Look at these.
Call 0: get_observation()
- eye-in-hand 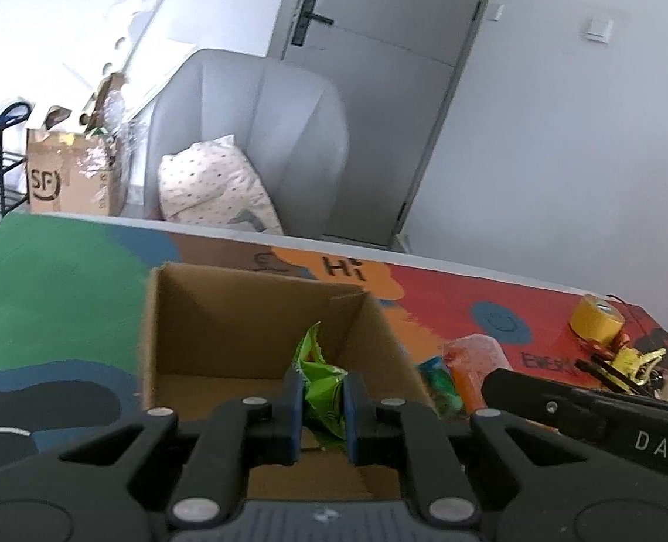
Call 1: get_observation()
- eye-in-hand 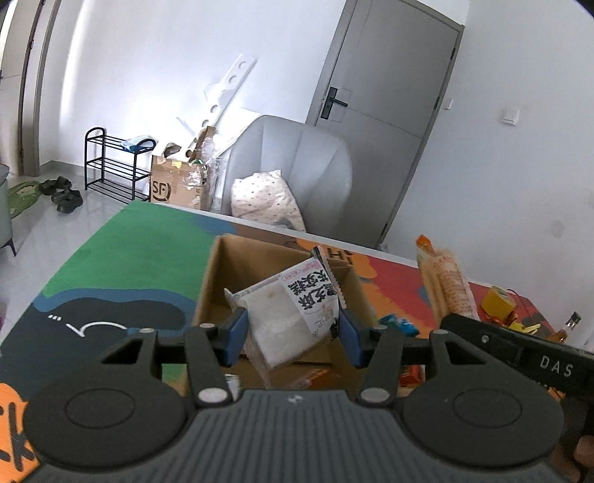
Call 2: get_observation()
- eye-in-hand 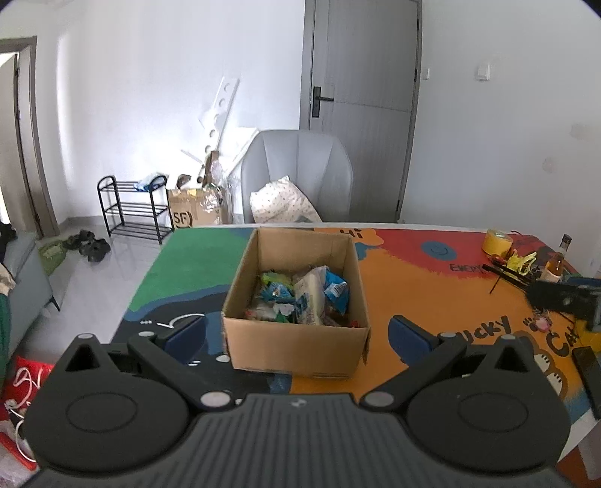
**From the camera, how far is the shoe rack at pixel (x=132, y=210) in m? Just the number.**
2.106

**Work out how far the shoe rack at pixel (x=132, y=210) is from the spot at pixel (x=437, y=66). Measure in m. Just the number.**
2.613

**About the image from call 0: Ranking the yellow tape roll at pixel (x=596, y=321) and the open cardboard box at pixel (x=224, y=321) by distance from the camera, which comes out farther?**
yellow tape roll

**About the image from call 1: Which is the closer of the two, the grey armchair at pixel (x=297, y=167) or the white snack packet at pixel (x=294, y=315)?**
white snack packet

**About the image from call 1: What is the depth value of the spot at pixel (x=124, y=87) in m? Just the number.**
1.535

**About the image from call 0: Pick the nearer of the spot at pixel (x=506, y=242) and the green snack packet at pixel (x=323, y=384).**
green snack packet at pixel (x=323, y=384)

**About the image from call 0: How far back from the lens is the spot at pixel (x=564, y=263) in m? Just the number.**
1.134

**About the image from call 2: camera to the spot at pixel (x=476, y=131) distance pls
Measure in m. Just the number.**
1.104

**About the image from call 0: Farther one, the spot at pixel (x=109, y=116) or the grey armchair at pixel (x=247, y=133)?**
spot at pixel (x=109, y=116)

